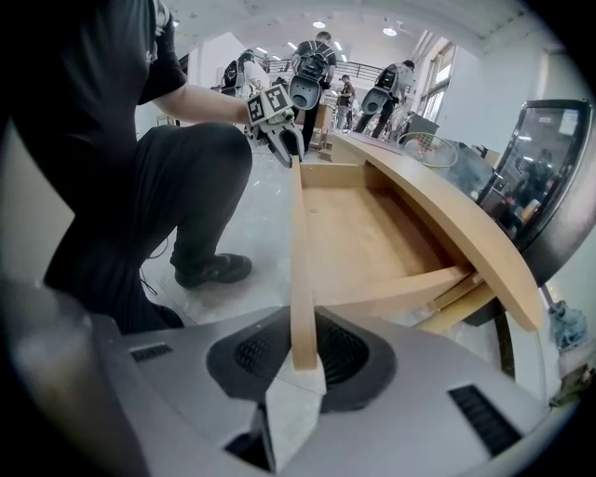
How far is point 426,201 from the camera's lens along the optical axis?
0.147 metres

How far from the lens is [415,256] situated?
0.182 metres

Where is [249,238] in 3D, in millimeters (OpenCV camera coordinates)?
(-265, 15, 664)

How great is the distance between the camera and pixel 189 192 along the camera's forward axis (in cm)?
25.9

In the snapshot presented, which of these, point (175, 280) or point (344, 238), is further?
point (175, 280)

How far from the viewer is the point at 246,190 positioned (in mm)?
981

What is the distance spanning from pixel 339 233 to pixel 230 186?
289mm

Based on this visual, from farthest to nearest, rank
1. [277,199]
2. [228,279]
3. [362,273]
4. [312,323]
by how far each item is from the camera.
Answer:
[277,199] → [228,279] → [362,273] → [312,323]

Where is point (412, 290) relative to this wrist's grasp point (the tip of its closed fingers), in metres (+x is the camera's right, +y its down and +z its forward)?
(0.116, 0.001, 0.006)

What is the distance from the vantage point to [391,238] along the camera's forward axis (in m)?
0.209

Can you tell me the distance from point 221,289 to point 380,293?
538 millimetres

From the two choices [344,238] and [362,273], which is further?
[344,238]

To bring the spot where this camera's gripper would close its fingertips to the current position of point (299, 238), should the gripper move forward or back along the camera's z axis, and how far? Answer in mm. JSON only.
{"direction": "forward", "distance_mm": 29}

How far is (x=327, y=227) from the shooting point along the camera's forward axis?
0.752ft

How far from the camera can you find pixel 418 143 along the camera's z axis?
146.6cm

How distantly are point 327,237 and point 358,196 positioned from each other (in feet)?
0.524

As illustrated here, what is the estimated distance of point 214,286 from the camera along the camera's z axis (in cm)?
46.5

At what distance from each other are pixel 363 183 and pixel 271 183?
91.2cm

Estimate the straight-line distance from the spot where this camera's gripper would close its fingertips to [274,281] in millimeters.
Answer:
454

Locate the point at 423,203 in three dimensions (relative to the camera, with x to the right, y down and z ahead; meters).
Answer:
(0.162, -0.043, 0.151)

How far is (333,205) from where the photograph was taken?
0.906ft

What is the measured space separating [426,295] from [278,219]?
753 mm

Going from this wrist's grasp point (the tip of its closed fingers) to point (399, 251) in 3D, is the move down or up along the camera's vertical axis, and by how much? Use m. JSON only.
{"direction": "up", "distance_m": 0.029}

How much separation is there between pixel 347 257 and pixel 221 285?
1.640 ft

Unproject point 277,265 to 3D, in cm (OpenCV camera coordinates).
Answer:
(-10.6, 12.9, 58.4)

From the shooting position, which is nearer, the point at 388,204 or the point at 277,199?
the point at 388,204

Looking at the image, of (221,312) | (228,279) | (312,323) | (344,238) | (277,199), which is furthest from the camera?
(277,199)
